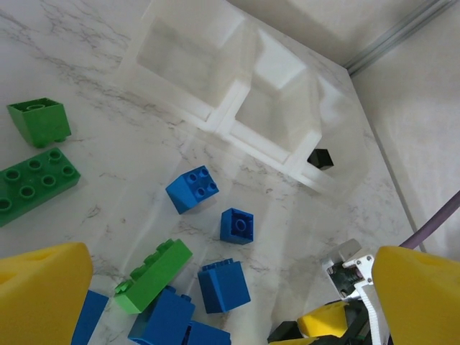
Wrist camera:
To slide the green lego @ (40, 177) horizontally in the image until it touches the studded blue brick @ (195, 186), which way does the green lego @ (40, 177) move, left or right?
Right.
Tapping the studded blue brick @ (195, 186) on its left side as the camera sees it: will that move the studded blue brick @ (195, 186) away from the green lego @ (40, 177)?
Yes.
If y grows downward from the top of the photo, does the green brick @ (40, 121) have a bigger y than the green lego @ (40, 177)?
No.
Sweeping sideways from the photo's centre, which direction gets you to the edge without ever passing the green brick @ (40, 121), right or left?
Right.
